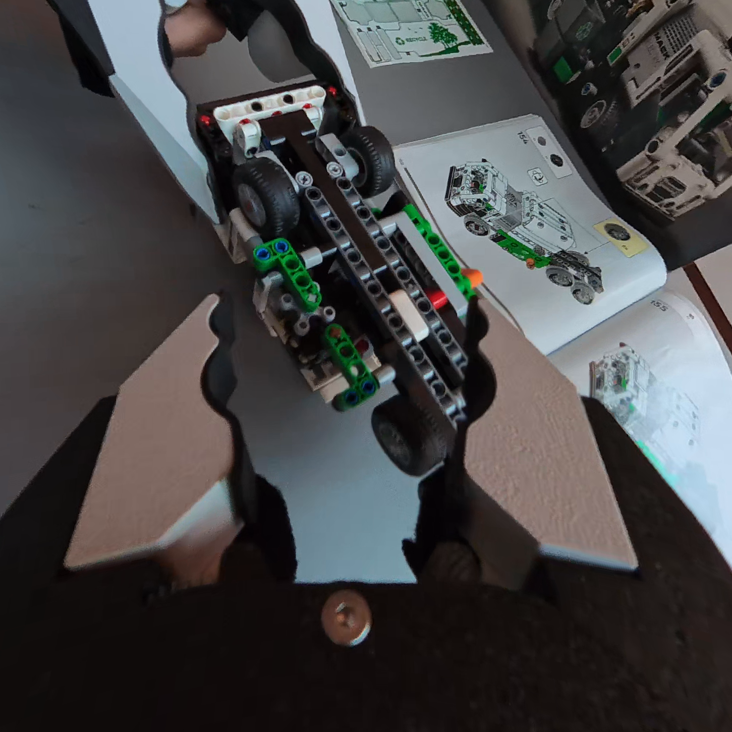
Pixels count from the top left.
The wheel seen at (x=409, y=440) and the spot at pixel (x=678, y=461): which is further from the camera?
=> The spot at pixel (x=678, y=461)
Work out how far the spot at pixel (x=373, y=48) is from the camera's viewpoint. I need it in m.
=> Approximately 0.323 m
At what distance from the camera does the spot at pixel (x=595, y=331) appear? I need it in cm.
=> Approximately 30.5 cm
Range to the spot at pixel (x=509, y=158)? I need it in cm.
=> Approximately 33.4 cm
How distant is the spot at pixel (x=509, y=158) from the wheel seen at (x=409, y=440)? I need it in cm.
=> Approximately 29.6 cm
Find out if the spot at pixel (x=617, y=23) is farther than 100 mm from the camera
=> Yes
